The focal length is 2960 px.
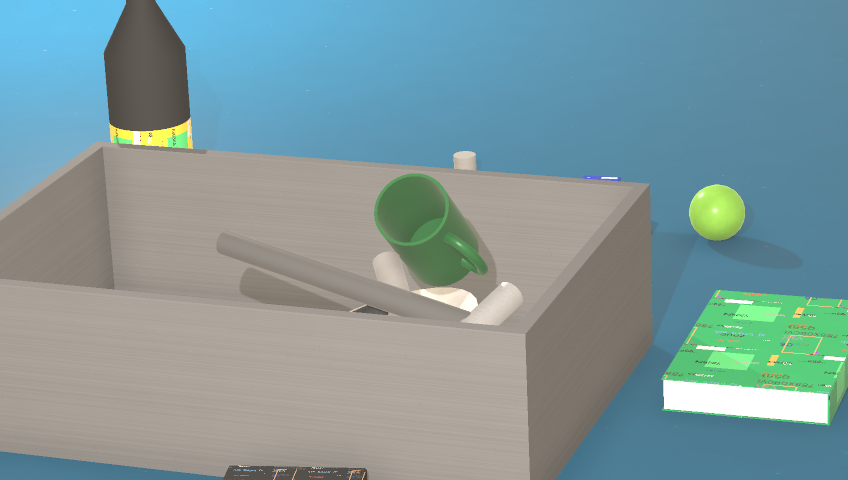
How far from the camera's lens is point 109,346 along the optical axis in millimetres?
2698

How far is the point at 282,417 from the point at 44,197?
44.4 centimetres

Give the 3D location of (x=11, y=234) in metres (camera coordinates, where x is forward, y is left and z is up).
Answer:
(2.903, 0.405, 0.005)

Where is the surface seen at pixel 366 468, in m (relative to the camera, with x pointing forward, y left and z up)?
(2.649, 0.052, -0.205)

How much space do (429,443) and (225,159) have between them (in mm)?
536

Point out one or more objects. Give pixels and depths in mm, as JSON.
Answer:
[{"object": "hammer", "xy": [365, 286], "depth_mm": 2732}, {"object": "ball", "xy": [717, 212], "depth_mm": 3190}]

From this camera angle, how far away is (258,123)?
3682 millimetres

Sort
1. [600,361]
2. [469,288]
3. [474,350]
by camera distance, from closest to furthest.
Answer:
1. [474,350]
2. [600,361]
3. [469,288]

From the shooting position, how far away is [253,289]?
3079 mm

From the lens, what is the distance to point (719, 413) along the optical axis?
278.9cm

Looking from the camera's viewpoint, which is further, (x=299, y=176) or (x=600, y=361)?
(x=299, y=176)

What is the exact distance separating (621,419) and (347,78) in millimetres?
1157

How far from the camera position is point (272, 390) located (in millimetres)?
2655

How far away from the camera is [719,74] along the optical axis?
3.792 metres

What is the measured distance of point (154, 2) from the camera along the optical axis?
3162 mm

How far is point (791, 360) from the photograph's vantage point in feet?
9.255

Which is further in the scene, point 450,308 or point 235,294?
point 235,294

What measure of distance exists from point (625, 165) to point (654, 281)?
1.240 ft
